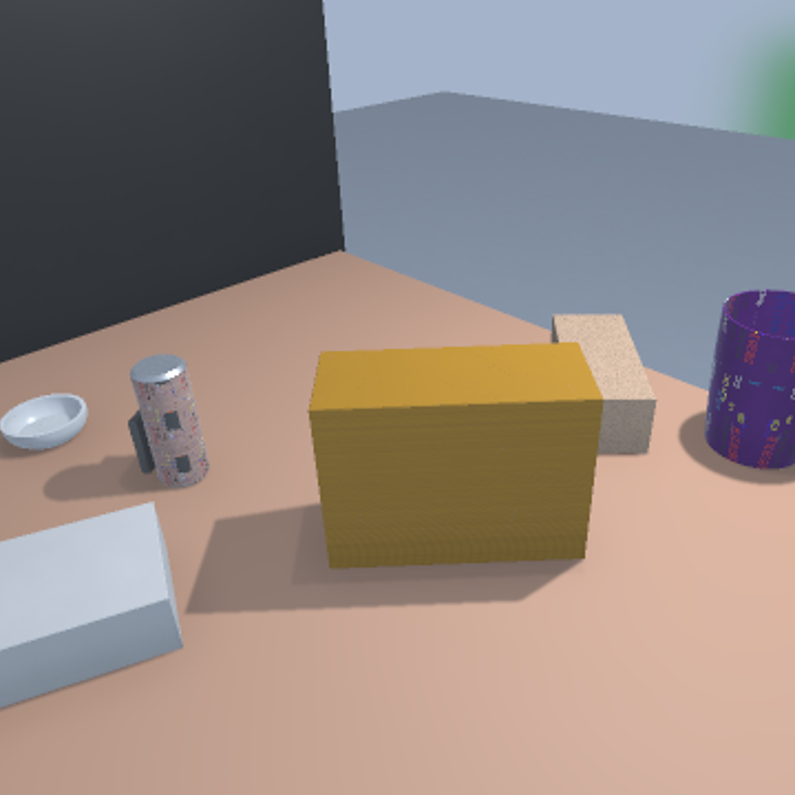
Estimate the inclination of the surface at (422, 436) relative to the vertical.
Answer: 0°
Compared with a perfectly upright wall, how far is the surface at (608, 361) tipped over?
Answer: 90°
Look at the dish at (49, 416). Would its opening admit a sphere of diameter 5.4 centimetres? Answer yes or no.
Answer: yes
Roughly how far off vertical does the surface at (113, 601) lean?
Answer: 89°
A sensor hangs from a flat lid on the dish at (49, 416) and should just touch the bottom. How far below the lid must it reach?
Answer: 2.1 centimetres
